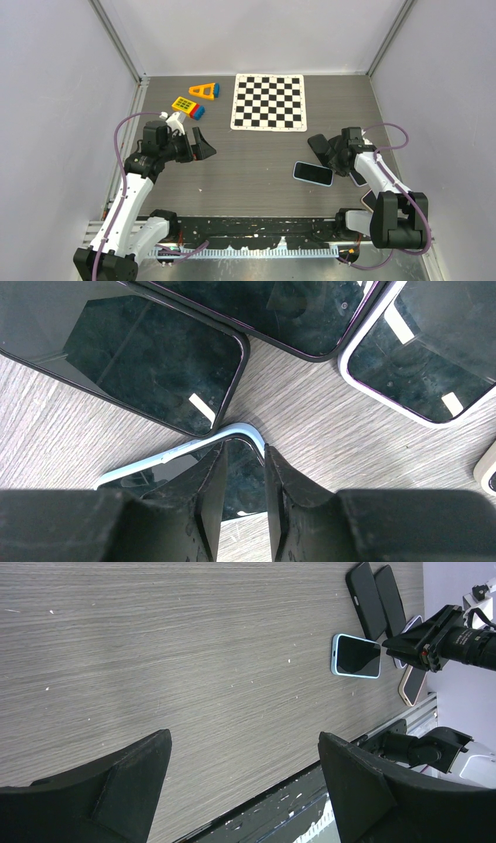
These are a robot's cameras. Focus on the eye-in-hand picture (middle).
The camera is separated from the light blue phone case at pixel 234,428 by 163 mm.
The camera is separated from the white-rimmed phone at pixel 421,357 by 123 mm.
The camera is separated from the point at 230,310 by 125 mm.
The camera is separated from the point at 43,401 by 186 mm.
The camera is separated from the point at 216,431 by 167 mm.
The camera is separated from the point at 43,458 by 217 mm.
